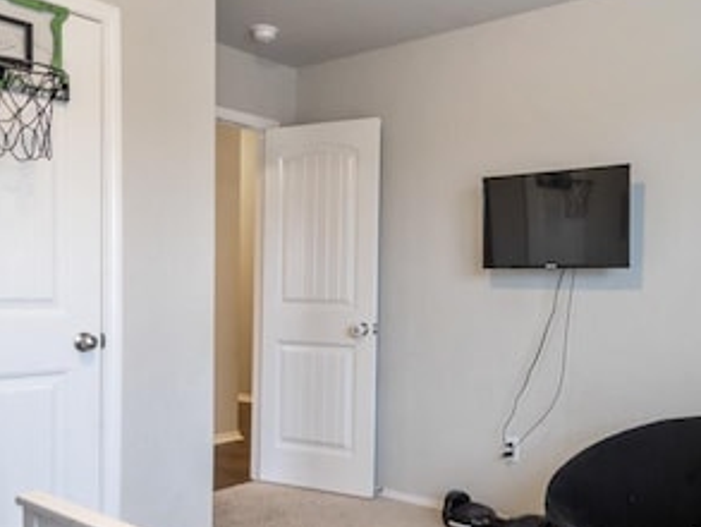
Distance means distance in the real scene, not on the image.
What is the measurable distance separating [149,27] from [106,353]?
1228 mm

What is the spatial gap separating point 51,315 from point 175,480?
838 millimetres

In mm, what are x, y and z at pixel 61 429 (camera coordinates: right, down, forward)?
(-974, 568, 2614)

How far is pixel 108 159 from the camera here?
8.86ft

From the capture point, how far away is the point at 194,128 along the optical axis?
2.98 meters

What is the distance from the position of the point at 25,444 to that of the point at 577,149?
250 centimetres

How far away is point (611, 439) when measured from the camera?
8.64ft

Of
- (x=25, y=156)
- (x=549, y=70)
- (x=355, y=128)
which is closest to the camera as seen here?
(x=25, y=156)

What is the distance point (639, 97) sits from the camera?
3.02 m

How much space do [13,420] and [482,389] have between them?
2095 millimetres

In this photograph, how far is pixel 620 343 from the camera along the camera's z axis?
10.1 feet

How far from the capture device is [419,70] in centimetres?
388

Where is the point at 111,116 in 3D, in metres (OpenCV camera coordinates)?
(-0.84, -0.53, 2.70)

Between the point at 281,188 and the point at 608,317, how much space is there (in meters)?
2.06

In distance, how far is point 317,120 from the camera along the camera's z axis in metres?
4.41

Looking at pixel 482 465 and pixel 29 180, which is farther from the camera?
pixel 482 465

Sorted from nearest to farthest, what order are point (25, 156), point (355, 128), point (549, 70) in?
point (25, 156), point (549, 70), point (355, 128)

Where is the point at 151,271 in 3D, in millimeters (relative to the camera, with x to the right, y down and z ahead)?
(-740, 29, 2855)

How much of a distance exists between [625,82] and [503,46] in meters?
0.70

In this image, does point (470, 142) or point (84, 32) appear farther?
point (470, 142)

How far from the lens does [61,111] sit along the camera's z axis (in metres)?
2.58

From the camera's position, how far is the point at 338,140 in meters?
4.04

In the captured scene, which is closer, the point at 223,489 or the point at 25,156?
the point at 25,156
